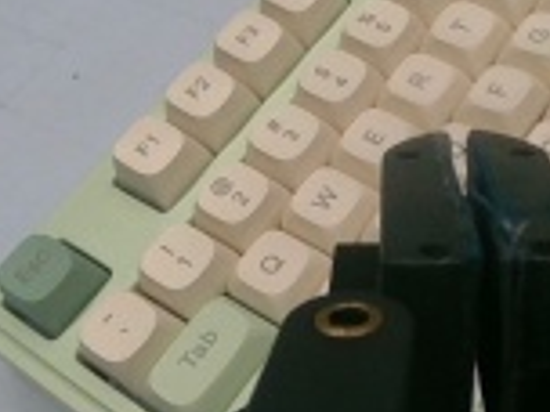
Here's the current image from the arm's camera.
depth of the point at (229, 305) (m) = 0.166
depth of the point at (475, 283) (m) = 0.082
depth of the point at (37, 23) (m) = 0.319
